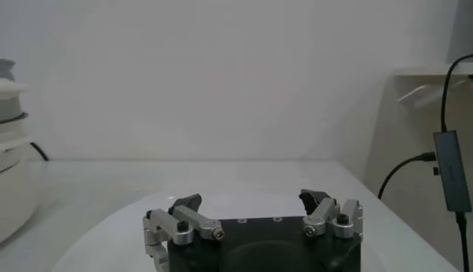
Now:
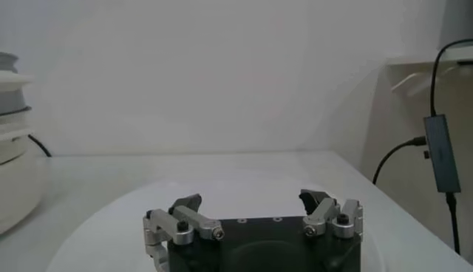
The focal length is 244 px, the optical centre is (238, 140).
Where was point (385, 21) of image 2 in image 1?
[393, 30]
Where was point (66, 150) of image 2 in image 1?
[64, 154]
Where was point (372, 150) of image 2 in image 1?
[377, 161]
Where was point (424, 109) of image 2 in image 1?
[434, 124]
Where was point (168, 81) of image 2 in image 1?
[170, 87]
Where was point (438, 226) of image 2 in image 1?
[444, 242]
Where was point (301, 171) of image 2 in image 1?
[304, 184]
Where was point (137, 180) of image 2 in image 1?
[135, 189]
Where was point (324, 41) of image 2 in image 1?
[330, 49]
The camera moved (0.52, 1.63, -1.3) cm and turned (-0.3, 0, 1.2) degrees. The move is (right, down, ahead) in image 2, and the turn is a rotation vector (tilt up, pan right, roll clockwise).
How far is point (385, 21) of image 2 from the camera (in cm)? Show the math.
Same point in image 1: (393, 30)
Lens distortion: small
Corrected for the turn = (393, 30) rotated by (0.3, 0, -1.2) degrees = (391, 25)
Parallax in x = 391 − 385 = 6 px, too small to triangulate
Depth ≈ 52.8 cm
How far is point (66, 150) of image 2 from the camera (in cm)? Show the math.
Same point in image 1: (64, 154)
Lens distortion: small
Corrected for the turn = (64, 154) rotated by (0.3, 0, -1.2) degrees = (64, 156)
Parallax in y = 156 − 150 = 6 px, too small to triangulate
Depth ≈ 62.0 cm
